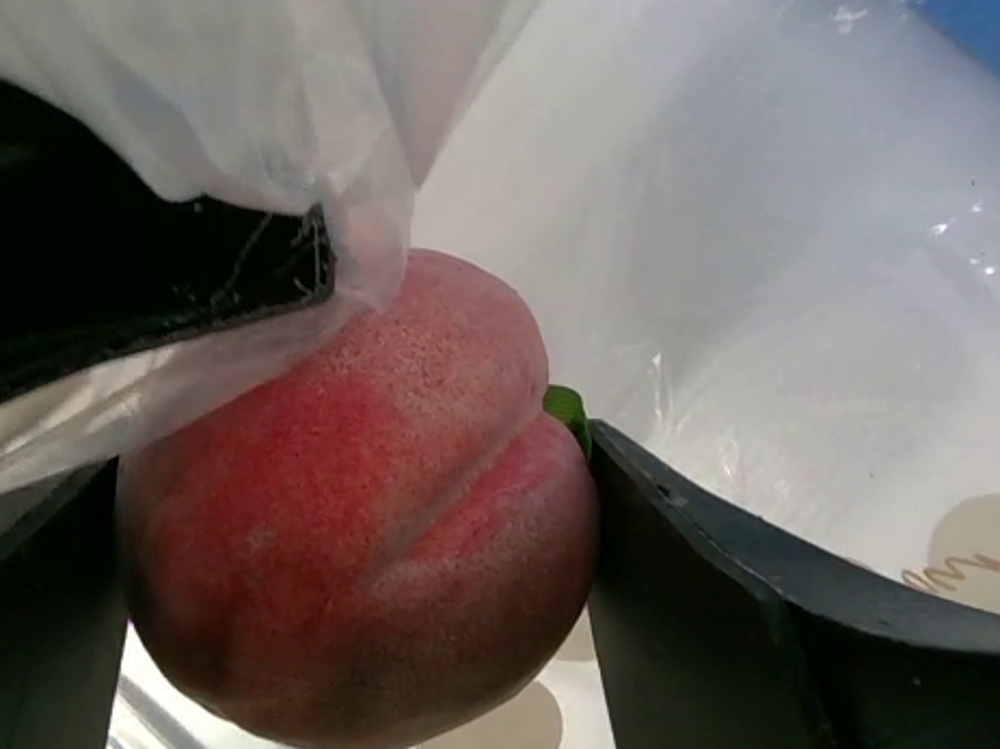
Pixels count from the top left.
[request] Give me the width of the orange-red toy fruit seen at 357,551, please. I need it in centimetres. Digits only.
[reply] 6.0
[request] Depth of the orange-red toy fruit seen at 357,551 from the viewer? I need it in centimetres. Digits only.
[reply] 9.6
